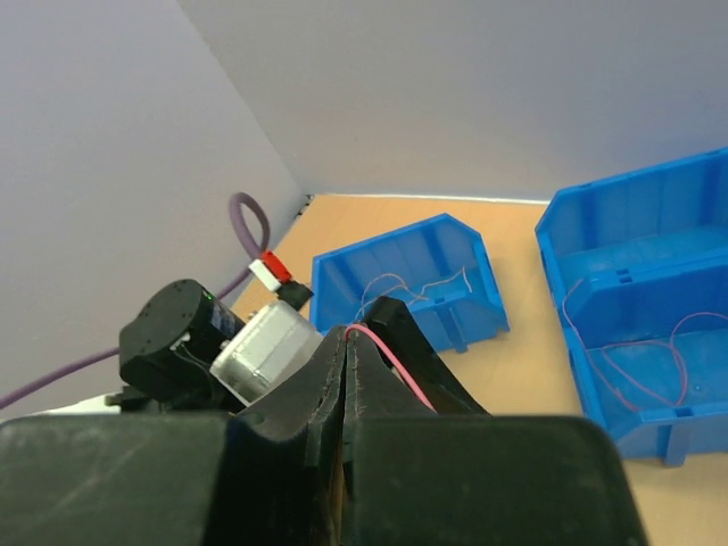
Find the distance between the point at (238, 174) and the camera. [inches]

34.6 inches from the camera.

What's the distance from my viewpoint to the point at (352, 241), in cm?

83.4 centimetres.

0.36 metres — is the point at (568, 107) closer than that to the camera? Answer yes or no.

no

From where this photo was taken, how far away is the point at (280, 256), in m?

Estimated at 0.889 metres.

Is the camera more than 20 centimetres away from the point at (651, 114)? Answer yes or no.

yes

